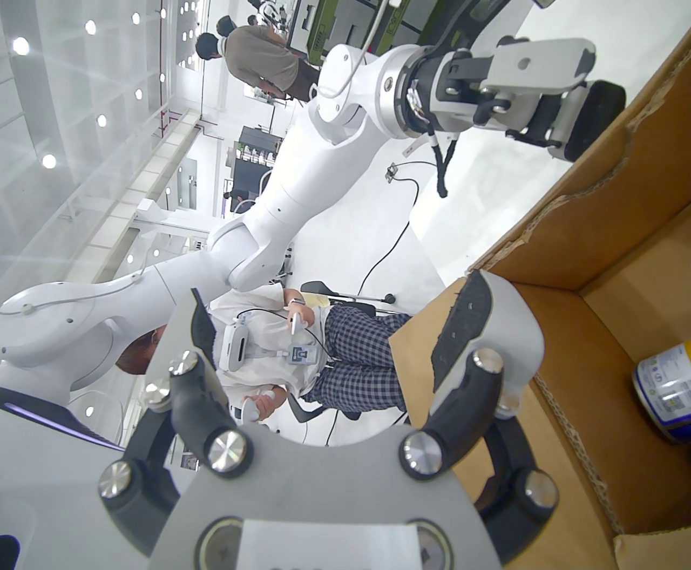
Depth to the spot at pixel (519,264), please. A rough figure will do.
Approximately 8in.
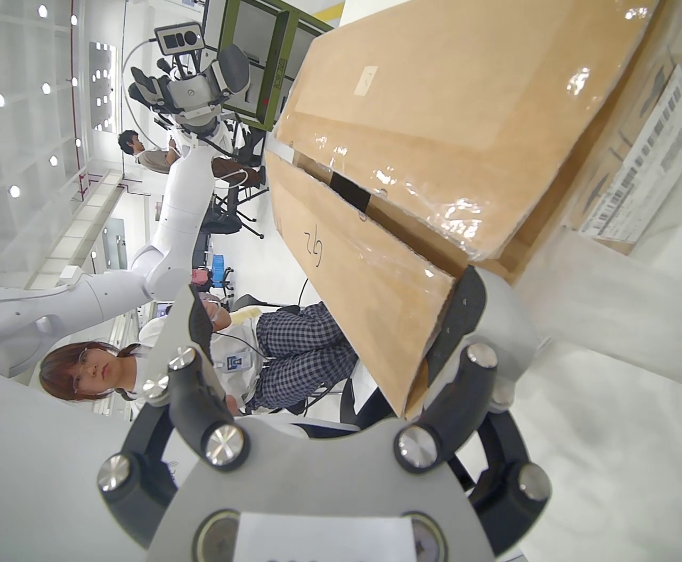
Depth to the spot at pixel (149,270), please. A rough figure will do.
Approximately 21in.
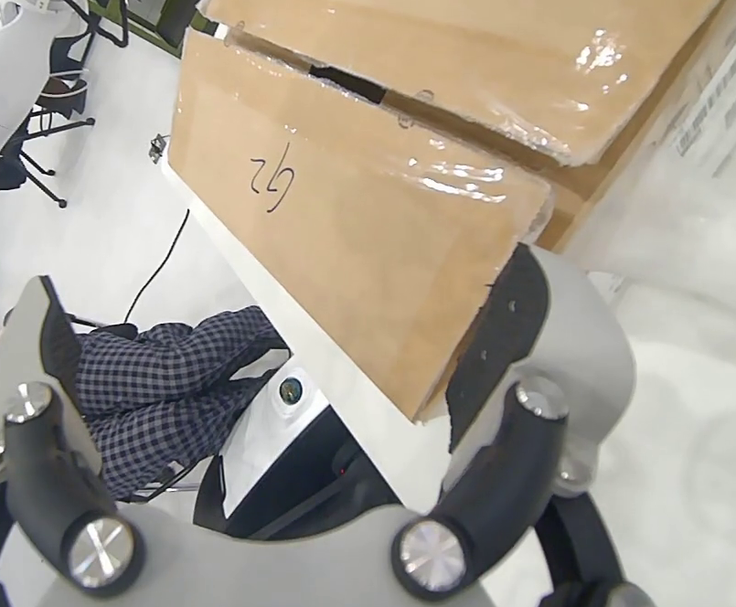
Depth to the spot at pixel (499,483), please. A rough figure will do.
Approximately 3in.
